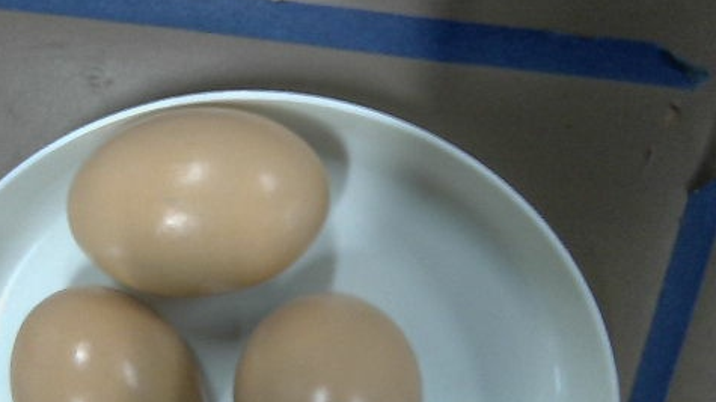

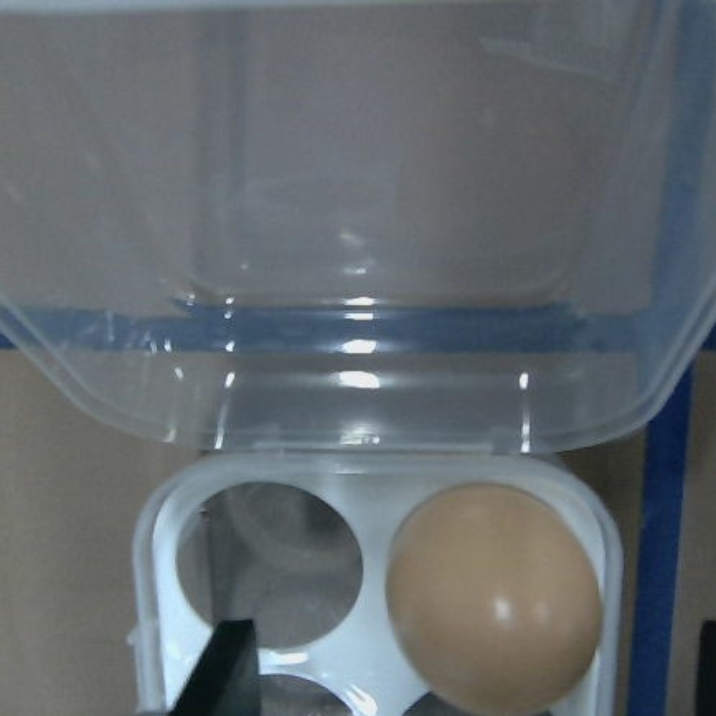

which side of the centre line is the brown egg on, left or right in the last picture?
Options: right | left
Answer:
right
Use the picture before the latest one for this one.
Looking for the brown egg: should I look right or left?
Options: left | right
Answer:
left
